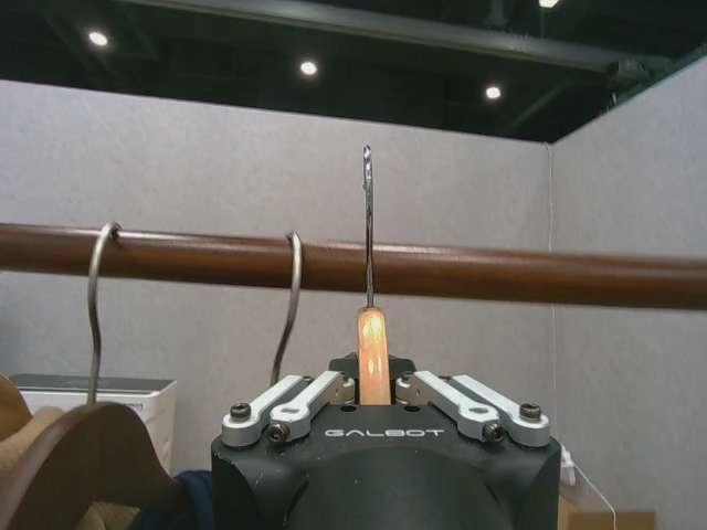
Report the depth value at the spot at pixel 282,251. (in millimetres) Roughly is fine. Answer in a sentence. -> Its depth is about 193 mm.
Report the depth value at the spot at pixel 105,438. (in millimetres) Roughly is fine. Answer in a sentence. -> Its depth is about 206 mm.
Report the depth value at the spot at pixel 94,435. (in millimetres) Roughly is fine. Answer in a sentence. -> Its depth is about 199 mm.
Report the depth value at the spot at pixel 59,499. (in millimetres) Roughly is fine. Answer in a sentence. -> Its depth is about 174 mm.
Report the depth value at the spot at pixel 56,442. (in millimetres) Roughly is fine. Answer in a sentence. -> Its depth is about 177 mm.
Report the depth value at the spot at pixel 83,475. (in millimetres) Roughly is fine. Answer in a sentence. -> Its depth is about 189 mm.
